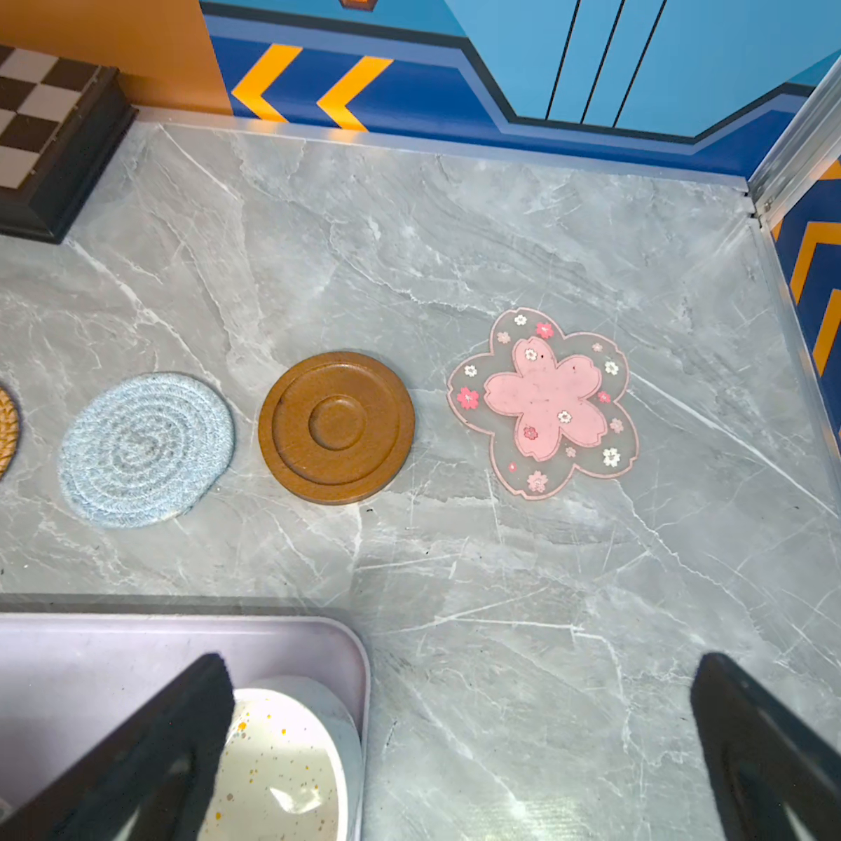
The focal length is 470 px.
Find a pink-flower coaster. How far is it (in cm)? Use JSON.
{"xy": [539, 392], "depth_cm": 38.2}
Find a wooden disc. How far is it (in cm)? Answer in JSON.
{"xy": [338, 415], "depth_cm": 35.1}
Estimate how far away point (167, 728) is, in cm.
7.6
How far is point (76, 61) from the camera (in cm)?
41.5
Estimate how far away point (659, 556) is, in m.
0.342
